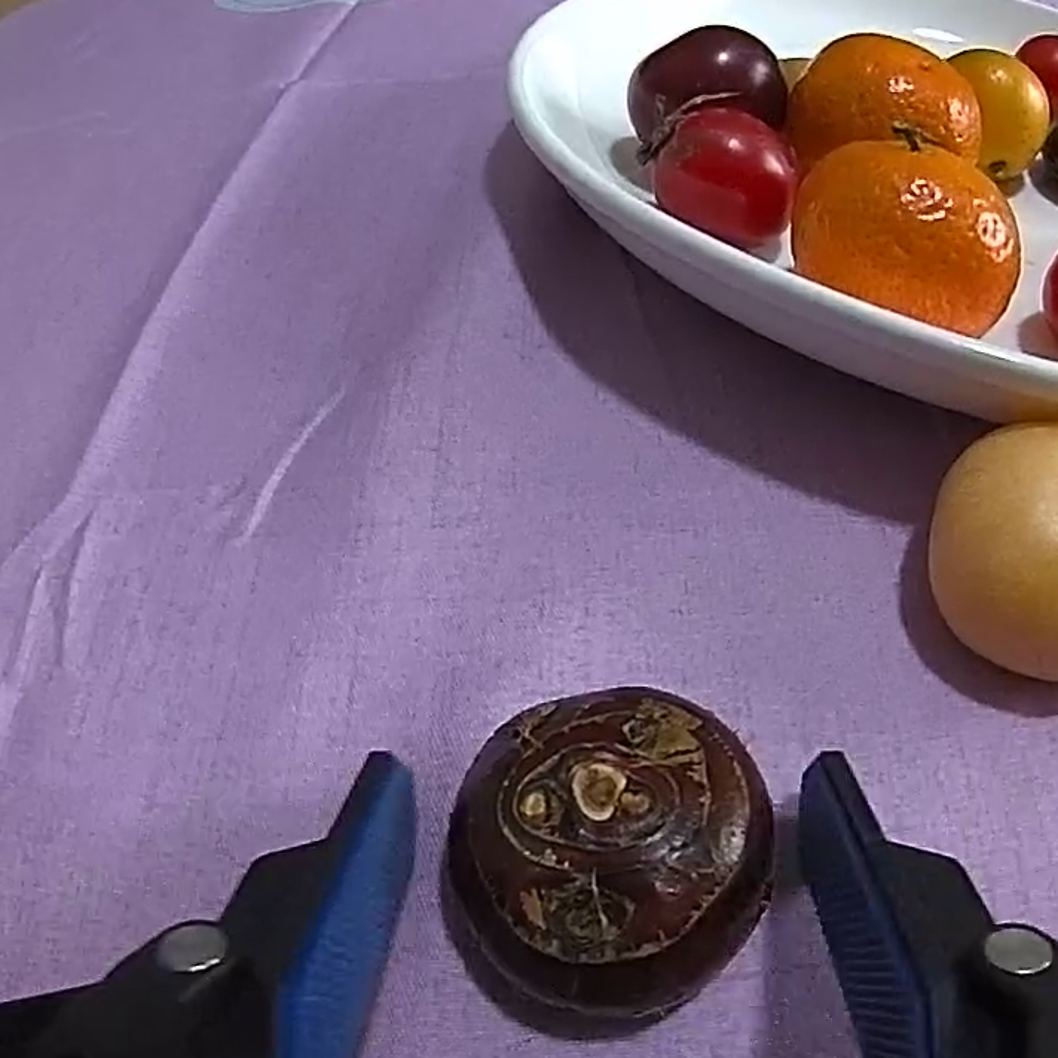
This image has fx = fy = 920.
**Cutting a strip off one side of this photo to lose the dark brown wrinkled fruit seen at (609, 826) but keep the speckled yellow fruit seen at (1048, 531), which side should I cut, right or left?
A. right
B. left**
B. left

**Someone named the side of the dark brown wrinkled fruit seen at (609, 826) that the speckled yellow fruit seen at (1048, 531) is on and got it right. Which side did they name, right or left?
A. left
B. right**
B. right

